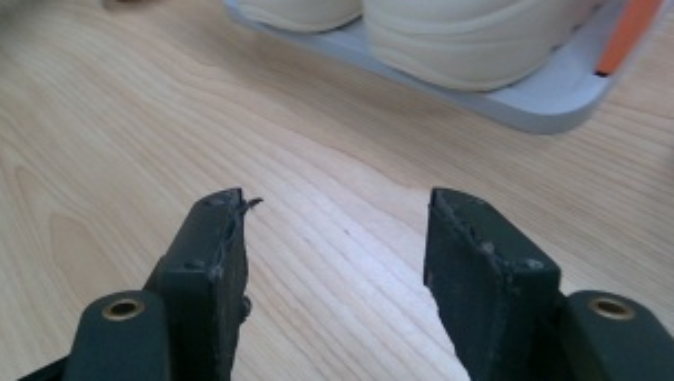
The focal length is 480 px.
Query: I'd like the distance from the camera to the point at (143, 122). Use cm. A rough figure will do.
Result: about 28 cm
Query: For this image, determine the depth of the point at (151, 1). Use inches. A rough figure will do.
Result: about 14 in
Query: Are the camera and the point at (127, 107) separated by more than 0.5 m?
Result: nope
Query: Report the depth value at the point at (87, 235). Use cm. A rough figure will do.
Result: about 24 cm
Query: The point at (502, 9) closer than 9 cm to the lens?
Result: nope
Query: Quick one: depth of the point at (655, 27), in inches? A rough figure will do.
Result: about 9 in
